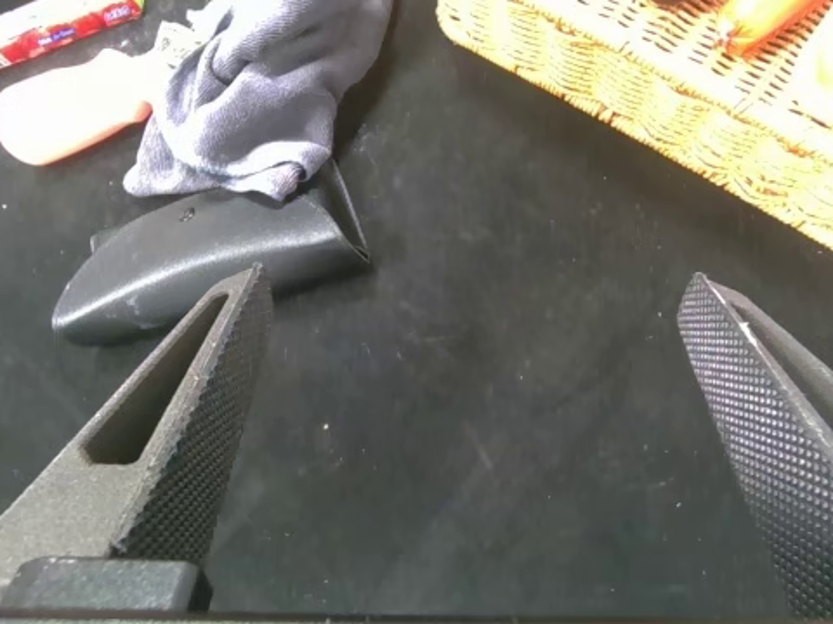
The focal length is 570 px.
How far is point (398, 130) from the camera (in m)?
0.333
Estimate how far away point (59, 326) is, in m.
0.308
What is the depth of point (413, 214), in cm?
32.0
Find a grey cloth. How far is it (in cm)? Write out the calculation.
Pixel: (238, 132)
Endpoints: (182, 64), (331, 126)
Size in the image = √((331 − 182)² + (126 − 64)²) = 161 px
True size ≈ 8.8 cm
Distance from the camera = focal length × true size / size in the image = 570 × 8.8 / 161 = 31.2 cm
